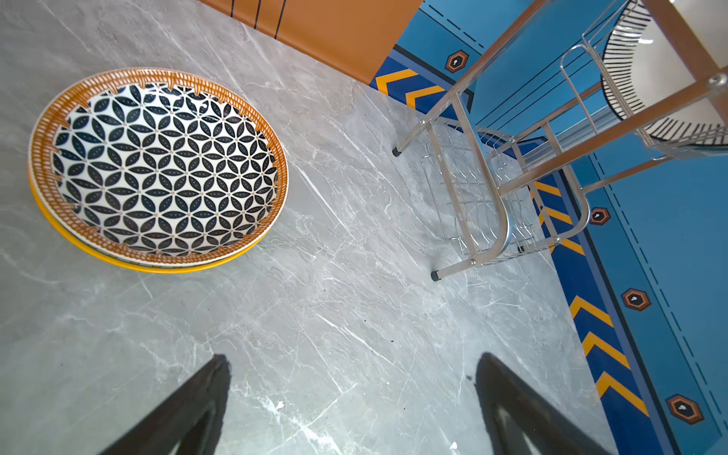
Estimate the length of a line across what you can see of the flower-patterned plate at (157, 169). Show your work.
Real size ≈ 20.4 cm
Edges: (145, 270), (170, 70)
Size in the image = √((170 − 145)² + (270 − 70)²) = 202 px
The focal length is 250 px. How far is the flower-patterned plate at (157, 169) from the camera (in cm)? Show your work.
Depth = focal length × real size ÷ size in the image = 250 × 20.4 ÷ 202 = 25.2 cm
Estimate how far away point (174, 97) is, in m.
0.286
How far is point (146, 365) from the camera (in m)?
0.221
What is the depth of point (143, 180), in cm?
25.5
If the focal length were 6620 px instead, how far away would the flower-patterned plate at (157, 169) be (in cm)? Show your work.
Depth = focal length × real size ÷ size in the image = 6620 × 20.4 ÷ 202 = 668.6 cm
